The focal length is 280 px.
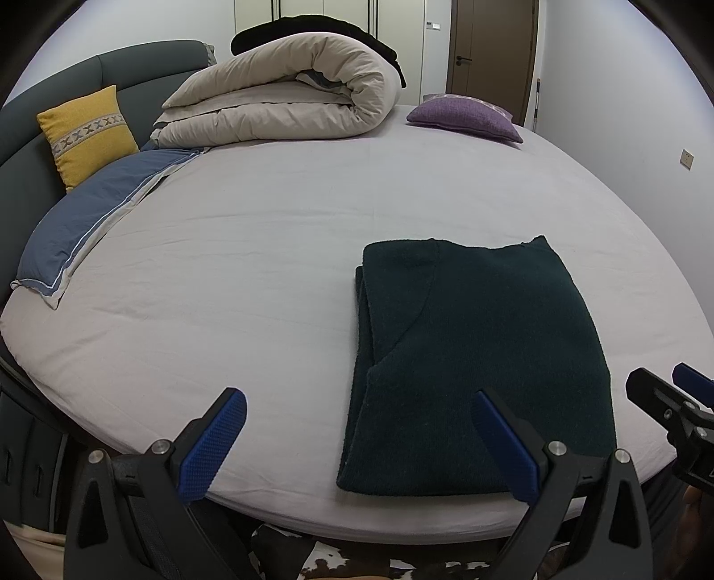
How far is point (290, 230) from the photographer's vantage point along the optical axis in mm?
363

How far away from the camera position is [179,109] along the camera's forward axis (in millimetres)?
638

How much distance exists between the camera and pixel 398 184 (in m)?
0.459

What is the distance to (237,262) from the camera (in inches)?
12.68

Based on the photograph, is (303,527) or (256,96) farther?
(256,96)

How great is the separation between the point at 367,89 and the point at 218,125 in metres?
0.482

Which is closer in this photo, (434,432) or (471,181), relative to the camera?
(434,432)

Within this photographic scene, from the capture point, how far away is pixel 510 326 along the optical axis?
0.203m

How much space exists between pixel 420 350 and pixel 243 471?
0.165 metres

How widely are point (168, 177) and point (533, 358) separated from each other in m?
0.926

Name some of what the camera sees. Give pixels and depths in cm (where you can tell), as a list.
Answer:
- blue pillow (89, 222)
- dark green sweater (486, 357): 18.7 cm
- rolled duvet (285, 106): 62.2 cm
- purple cushion (464, 118): 72.3 cm
- bed (250, 267): 31.5 cm
- yellow cushion (87, 133)

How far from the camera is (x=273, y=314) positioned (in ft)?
0.878

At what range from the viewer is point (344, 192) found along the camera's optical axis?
0.433 meters

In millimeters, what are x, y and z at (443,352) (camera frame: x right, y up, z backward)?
(64, -32, -193)

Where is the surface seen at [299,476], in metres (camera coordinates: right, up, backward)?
(-0.043, -0.125, -0.172)

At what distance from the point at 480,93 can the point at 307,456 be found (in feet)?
10.059

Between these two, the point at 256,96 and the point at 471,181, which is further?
the point at 256,96

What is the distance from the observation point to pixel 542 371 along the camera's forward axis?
172 mm
